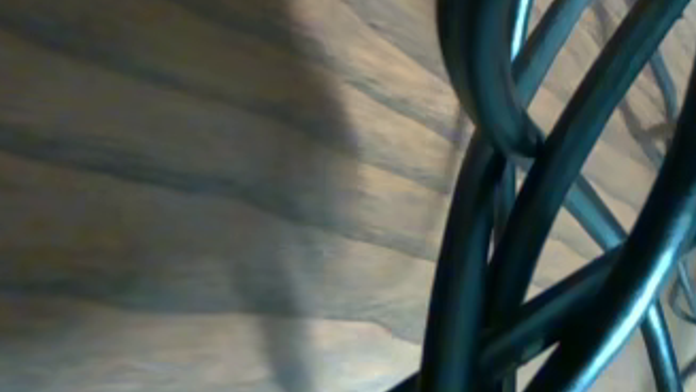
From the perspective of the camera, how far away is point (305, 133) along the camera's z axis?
4.23 inches

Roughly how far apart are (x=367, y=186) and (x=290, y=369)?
0.112 feet

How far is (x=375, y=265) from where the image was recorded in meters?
0.132

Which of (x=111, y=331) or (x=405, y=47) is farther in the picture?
(x=405, y=47)

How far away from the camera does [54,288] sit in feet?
0.278

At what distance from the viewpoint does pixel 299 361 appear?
0.123 metres

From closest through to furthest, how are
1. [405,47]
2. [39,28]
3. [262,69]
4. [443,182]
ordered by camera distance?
[39,28]
[262,69]
[405,47]
[443,182]

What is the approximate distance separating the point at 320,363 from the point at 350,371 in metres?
0.011

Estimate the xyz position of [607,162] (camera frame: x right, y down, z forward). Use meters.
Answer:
(0.085, -0.011, 0.216)

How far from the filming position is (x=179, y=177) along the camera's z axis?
0.304 ft

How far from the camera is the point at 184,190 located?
94mm

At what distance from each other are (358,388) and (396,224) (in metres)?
0.035

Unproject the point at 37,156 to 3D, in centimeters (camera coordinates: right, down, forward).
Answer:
(-3.2, -0.4, 7.8)

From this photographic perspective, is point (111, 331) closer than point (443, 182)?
Yes

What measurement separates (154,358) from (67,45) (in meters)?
0.044

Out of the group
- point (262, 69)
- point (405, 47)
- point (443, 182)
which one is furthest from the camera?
point (443, 182)

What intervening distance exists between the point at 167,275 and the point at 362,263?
42 mm

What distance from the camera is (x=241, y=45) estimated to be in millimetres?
93

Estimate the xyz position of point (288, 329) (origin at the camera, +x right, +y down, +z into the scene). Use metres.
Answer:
(-0.009, 0.022, 0.119)

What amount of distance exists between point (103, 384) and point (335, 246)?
1.67 inches

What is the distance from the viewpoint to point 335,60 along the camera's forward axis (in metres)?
0.107

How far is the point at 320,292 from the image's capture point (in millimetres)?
122

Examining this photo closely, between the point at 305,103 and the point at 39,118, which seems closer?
the point at 39,118
